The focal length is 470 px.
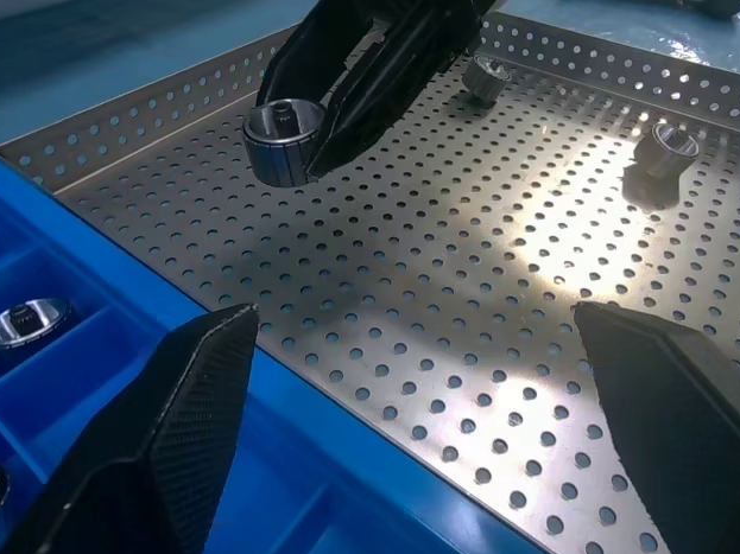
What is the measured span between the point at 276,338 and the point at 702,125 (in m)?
0.39

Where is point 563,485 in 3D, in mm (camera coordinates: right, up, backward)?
(82, -89, -195)

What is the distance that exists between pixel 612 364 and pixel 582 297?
0.628ft

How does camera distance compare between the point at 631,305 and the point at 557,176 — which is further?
the point at 557,176

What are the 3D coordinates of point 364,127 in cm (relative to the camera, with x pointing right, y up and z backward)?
(-0.2, 5.8, -17.9)

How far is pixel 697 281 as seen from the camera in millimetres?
273

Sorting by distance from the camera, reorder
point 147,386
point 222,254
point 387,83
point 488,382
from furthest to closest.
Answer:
point 222,254
point 488,382
point 387,83
point 147,386

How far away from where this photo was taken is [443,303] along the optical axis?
0.26m

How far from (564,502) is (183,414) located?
0.584ft

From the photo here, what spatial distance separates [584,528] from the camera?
18.2 cm

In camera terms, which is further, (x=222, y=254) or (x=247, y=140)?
(x=222, y=254)

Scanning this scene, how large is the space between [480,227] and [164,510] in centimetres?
27.2

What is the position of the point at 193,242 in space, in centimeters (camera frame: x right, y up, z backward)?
(-11.1, 2.2, -29.2)

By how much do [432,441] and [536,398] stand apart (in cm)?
5.6

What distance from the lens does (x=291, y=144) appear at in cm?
17.8

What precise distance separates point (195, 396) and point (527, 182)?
1.038 feet

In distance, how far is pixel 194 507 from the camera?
6.8cm

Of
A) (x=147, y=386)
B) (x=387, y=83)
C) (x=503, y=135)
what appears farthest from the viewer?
(x=503, y=135)

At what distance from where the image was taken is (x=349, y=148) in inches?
7.22

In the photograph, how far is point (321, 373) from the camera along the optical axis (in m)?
0.23

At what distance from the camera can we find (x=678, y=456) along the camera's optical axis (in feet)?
0.23

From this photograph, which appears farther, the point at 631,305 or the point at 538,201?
the point at 538,201

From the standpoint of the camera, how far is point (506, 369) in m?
0.23
